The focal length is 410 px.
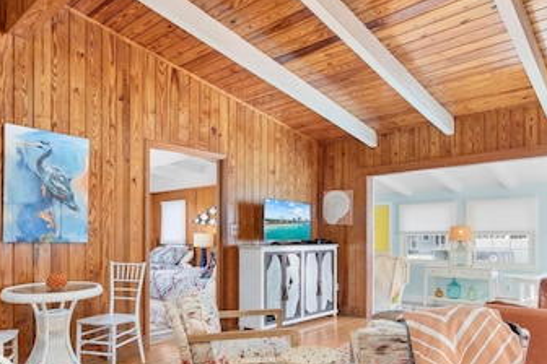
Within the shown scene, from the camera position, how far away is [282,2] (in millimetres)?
3547

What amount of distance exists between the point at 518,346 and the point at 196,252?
6.49 m

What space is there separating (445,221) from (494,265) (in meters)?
1.13

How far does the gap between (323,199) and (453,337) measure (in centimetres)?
471

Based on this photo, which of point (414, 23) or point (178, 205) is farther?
point (178, 205)

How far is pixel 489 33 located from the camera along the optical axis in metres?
3.50

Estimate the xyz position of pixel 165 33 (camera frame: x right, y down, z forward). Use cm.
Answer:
(-100, -136, 421)

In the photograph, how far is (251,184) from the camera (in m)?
5.31

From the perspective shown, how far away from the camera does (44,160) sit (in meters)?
3.69

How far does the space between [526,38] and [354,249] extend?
3.41 m

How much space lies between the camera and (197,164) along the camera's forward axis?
298 inches

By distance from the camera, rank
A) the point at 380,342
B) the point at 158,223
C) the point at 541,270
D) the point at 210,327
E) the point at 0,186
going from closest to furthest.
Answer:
the point at 380,342
the point at 210,327
the point at 0,186
the point at 541,270
the point at 158,223

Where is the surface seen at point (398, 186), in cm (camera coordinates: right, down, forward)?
(235, 13, 756)

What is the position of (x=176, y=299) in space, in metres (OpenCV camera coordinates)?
(-0.59, 0.74, 2.50)

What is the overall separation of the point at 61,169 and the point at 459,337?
3497 mm

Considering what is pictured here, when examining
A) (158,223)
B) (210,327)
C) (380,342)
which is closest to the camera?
(380,342)

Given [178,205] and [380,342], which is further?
[178,205]

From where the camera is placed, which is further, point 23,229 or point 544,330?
point 23,229

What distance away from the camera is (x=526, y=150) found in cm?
440

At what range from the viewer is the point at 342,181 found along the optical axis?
601 cm

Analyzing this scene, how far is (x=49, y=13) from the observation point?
3345mm

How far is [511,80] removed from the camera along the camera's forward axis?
410 centimetres

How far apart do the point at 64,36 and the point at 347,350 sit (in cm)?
381
